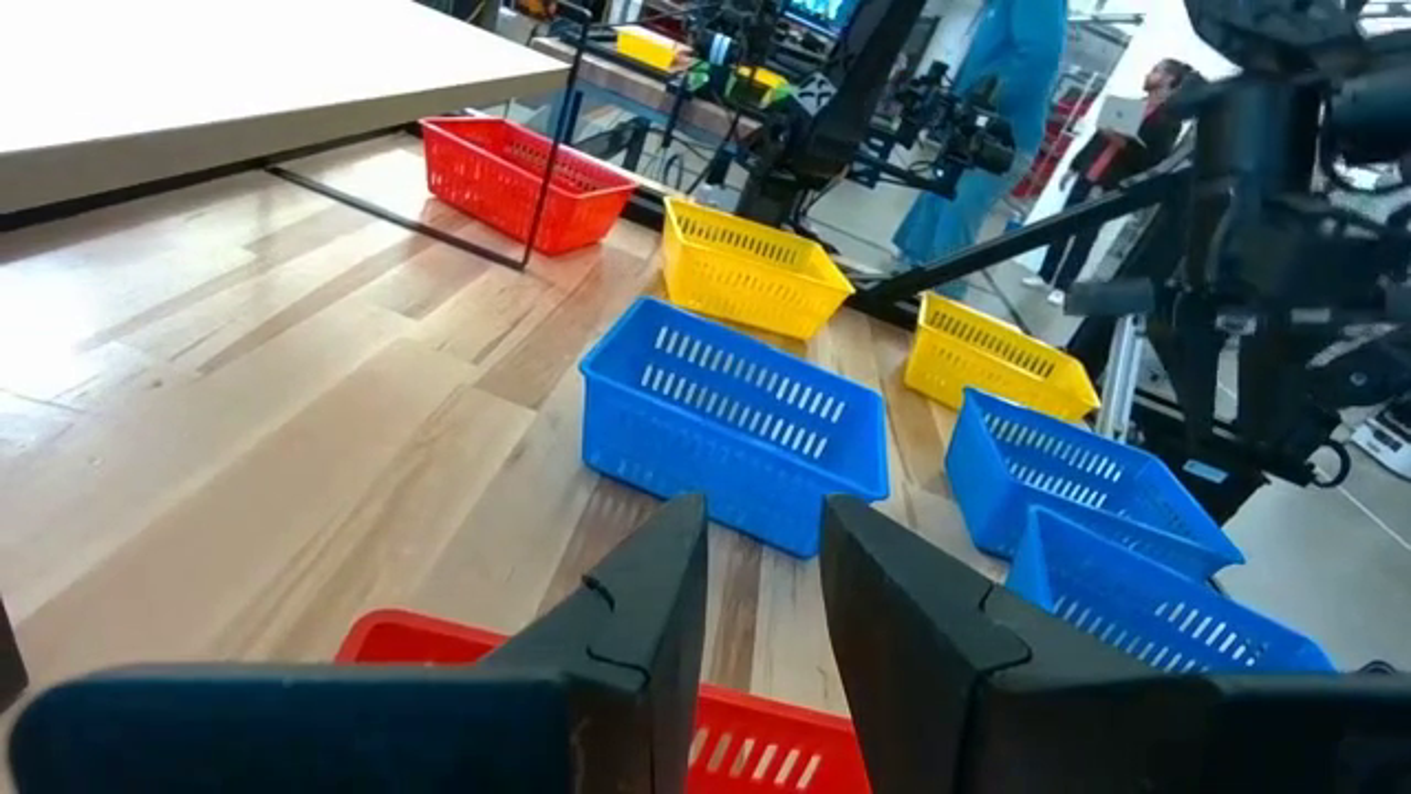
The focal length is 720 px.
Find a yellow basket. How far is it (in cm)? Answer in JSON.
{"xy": [973, 351], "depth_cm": 59.9}
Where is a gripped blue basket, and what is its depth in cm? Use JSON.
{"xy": [1030, 442], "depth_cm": 50.9}
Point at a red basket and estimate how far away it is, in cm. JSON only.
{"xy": [777, 748], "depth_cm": 21.1}
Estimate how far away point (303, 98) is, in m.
0.224
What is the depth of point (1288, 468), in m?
0.688
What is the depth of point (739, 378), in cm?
42.9
